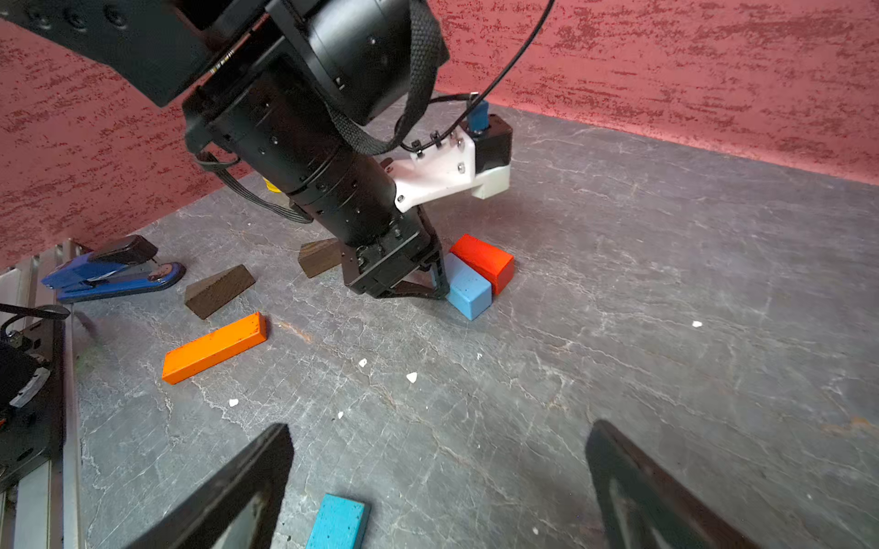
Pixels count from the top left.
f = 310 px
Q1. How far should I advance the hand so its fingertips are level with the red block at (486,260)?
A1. Still 208 mm.

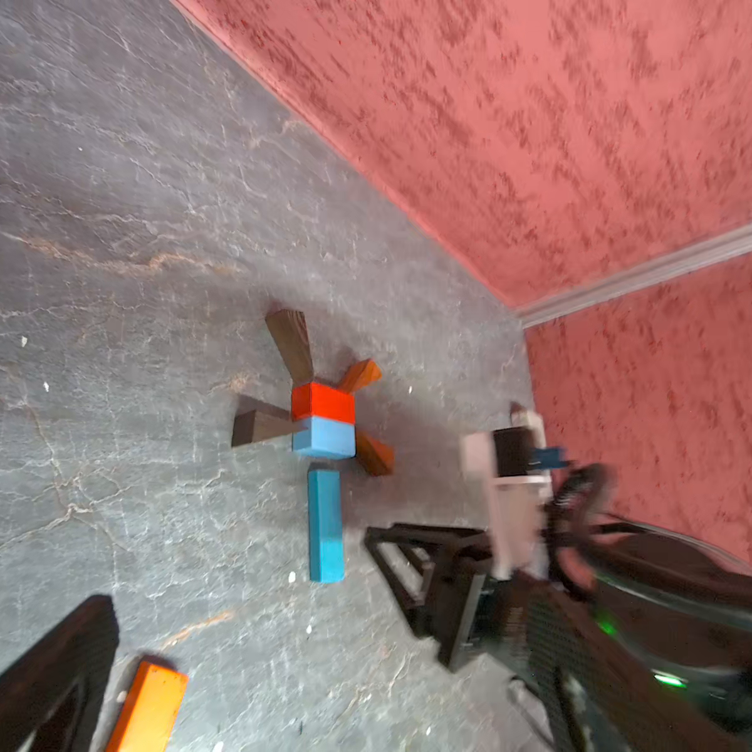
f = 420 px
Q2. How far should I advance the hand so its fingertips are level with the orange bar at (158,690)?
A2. Still 84 mm.

